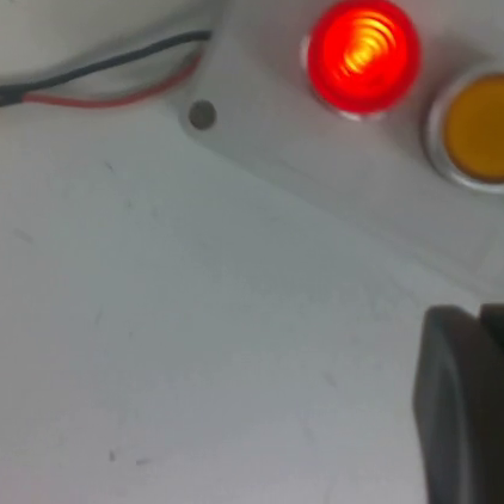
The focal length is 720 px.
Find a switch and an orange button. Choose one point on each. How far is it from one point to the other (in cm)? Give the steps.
Switch: pixel (366, 54), depth ≈ 17.9 cm
Orange button: pixel (497, 128), depth ≈ 18.4 cm
Offset in the image plane ≈ 3.8 cm
Depth offset = 18.4 − 17.9 = 0.5 cm
Straight-line distance = √(offset in the image plane² + depth offset²) = √(3.8² + 0.5²) = 3.8 cm
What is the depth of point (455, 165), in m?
0.187
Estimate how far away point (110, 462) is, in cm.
28.1
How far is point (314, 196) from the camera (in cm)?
19.9
